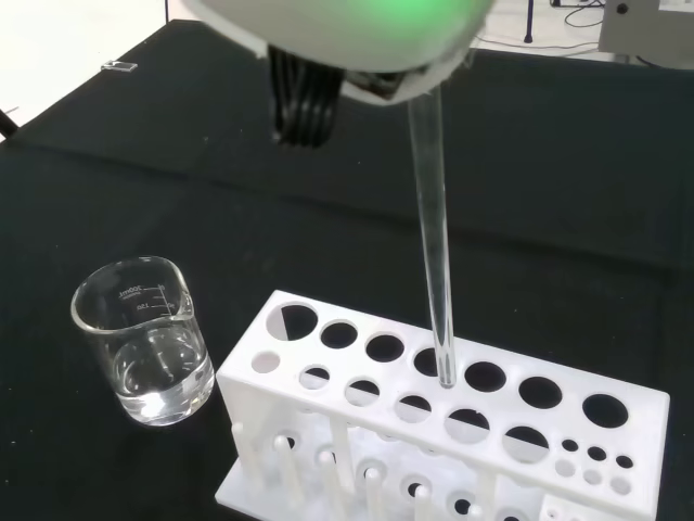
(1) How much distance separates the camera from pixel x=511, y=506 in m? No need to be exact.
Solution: 0.39
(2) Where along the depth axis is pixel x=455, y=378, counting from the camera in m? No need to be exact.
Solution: 0.34
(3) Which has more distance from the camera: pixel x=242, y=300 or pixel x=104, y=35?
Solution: pixel x=104, y=35
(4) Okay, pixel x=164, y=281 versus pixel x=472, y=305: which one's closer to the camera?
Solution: pixel x=164, y=281
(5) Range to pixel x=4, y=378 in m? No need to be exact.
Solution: 0.50
